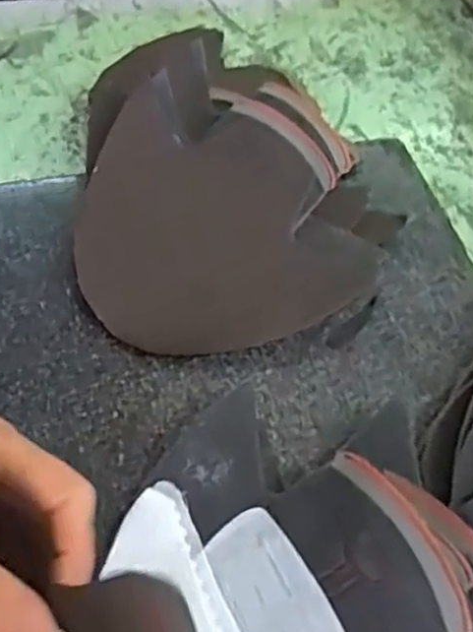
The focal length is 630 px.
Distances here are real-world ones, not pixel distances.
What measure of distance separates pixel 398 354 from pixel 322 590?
0.15 meters

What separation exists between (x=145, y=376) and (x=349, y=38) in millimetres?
405

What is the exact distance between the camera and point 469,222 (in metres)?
0.52

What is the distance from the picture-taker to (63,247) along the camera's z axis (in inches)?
15.54

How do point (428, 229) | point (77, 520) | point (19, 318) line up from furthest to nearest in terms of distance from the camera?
point (428, 229)
point (19, 318)
point (77, 520)

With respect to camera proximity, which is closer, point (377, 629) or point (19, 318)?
point (377, 629)

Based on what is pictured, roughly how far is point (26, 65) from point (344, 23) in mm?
316

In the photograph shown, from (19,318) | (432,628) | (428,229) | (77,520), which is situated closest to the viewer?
(77,520)

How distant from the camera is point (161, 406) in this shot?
0.37m

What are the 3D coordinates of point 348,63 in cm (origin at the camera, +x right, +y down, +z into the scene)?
(10.5, -23.6, 57.5)

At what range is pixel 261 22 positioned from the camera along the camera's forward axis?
57.1cm

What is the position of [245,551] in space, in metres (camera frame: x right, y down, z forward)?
(0.001, 0.110, 0.341)

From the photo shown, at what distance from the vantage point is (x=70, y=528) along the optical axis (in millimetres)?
238

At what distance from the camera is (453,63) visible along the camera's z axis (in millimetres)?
601

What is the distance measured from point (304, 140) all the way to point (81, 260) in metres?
0.17

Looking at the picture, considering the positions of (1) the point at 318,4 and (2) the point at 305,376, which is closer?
(2) the point at 305,376

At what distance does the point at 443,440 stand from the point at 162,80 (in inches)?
10.80

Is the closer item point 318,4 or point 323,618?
point 323,618

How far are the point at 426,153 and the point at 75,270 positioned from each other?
12.57 inches

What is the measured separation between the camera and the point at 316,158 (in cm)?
41.6

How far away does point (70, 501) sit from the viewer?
24.0 centimetres

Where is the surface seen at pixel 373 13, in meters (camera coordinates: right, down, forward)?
(0.139, -0.305, 0.614)

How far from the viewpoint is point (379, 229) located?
1.434ft
